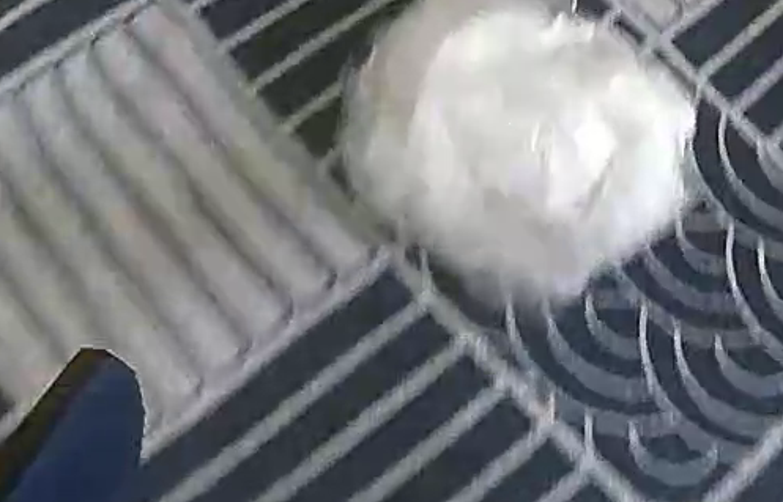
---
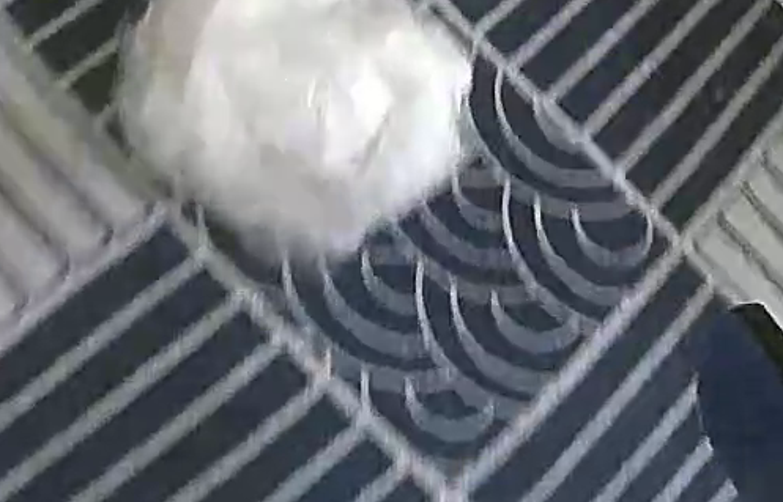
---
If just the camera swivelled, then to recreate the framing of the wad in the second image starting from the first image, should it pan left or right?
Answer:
right
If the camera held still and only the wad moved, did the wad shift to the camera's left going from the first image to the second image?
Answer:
yes
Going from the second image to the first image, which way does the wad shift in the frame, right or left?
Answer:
right
